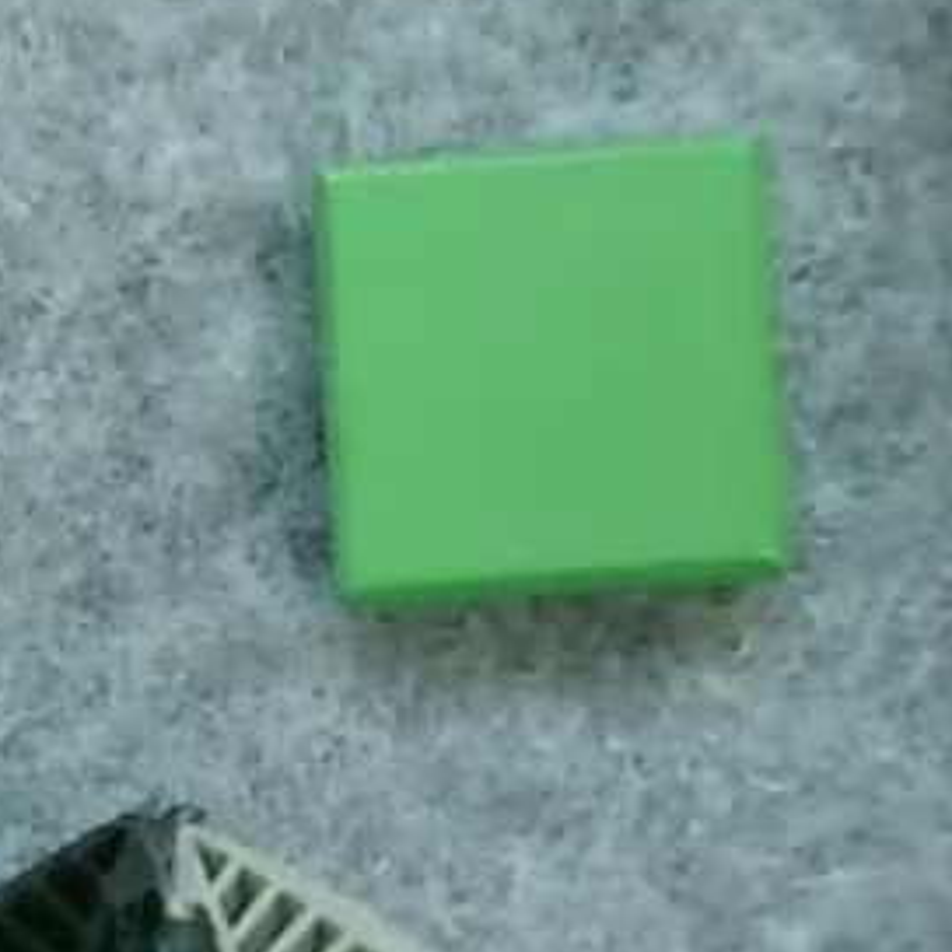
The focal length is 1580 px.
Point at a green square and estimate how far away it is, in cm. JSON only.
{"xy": [554, 421], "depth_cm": 12.2}
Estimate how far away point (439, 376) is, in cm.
12.3
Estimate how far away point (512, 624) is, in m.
0.13
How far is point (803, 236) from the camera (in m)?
0.13
